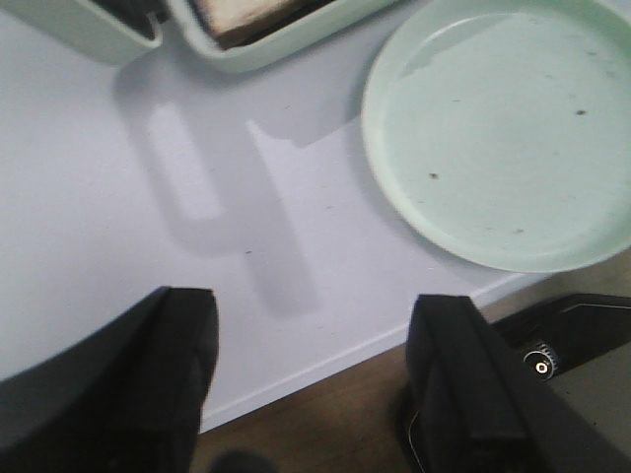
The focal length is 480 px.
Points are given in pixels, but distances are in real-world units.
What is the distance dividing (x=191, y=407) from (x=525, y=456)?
0.056 m

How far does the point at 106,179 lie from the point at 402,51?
8.86 inches

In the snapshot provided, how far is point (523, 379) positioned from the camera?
0.083m

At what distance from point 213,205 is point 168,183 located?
37 mm

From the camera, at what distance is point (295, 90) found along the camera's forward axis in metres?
0.341

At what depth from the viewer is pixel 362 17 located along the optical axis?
1.030 feet

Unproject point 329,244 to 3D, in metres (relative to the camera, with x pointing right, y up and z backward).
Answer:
(0.009, -0.020, -0.319)

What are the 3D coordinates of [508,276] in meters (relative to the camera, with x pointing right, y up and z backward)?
(0.118, -0.038, -0.300)

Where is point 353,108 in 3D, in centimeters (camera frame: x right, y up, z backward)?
(2.5, 7.3, -33.3)

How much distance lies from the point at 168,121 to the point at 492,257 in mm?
240

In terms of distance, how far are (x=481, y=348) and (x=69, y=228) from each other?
1.077 feet

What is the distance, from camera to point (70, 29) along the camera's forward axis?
21.4 centimetres

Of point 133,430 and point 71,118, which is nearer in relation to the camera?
point 133,430

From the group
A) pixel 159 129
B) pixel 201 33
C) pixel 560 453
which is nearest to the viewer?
pixel 560 453

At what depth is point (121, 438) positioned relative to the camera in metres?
0.074

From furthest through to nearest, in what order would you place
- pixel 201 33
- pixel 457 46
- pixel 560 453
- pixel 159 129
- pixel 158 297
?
1. pixel 159 129
2. pixel 457 46
3. pixel 201 33
4. pixel 158 297
5. pixel 560 453

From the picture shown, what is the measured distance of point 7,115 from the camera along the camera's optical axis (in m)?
0.370

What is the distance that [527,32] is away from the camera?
0.319 metres

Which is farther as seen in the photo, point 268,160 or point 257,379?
point 268,160

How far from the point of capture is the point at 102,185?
1.144 ft

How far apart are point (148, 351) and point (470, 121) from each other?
0.897 ft

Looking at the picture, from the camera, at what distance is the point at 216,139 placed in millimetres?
343

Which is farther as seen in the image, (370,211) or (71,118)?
(71,118)
